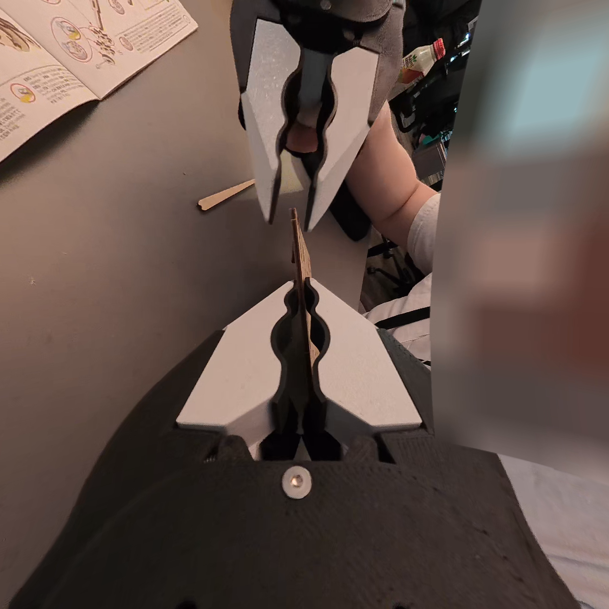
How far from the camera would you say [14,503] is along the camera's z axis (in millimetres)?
119

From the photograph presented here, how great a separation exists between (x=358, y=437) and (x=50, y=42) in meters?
0.273

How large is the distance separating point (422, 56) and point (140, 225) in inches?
33.59

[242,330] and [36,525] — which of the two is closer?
[242,330]

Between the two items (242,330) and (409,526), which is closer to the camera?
(409,526)

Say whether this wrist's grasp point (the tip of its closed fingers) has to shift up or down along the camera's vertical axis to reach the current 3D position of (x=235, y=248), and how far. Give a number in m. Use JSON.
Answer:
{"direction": "up", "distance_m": 0.039}

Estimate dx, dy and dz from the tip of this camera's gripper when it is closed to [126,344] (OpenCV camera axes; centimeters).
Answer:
(-11.3, 4.0, 1.0)

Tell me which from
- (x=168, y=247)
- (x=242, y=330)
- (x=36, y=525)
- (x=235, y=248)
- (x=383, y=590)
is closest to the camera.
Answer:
(x=383, y=590)

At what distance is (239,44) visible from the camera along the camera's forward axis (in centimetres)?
13.1

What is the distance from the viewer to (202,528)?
44 mm

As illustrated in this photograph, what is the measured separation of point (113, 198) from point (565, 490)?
0.412m

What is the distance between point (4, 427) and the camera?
0.396 feet

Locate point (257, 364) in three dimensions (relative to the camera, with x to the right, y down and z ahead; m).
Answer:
(-0.015, 0.019, 0.081)

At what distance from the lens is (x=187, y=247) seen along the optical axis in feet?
0.671

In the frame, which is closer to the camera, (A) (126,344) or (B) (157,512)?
(B) (157,512)

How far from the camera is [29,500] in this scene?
12.3 centimetres

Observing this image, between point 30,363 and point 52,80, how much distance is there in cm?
15.8

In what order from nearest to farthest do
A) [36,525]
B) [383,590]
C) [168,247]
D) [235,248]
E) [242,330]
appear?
[383,590] → [242,330] → [36,525] → [168,247] → [235,248]

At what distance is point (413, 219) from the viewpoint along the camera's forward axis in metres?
0.398

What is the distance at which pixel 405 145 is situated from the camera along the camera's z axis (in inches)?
143.33

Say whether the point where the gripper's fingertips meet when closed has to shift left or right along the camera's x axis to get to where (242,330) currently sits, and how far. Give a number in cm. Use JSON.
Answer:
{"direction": "left", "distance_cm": 2.3}

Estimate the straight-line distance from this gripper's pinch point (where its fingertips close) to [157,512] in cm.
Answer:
12.1

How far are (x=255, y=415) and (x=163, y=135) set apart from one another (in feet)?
0.774

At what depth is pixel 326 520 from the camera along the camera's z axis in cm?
4.5

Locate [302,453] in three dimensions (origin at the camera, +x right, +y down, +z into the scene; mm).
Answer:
(-2, 150, 257)

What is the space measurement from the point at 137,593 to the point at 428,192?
473mm

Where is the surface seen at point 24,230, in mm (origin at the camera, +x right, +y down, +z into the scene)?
(-149, -39, 136)
